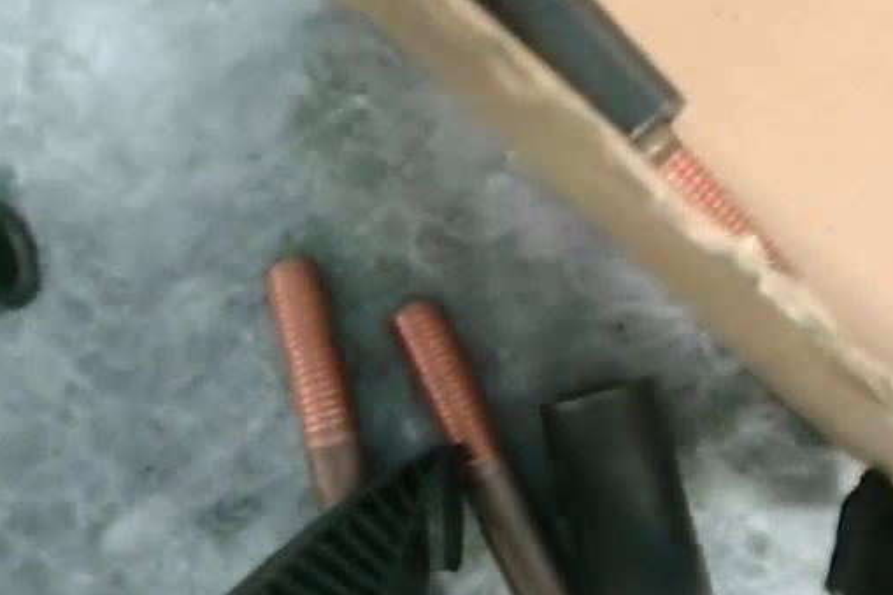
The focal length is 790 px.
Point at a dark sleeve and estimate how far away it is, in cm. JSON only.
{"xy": [623, 506], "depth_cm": 11.8}
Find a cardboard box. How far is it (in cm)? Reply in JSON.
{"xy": [867, 58], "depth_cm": 13.6}
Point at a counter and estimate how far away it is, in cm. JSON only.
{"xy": [97, 58], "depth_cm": 13.5}
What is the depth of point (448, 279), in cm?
13.3
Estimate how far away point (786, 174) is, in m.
0.134
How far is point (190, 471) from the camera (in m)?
0.130
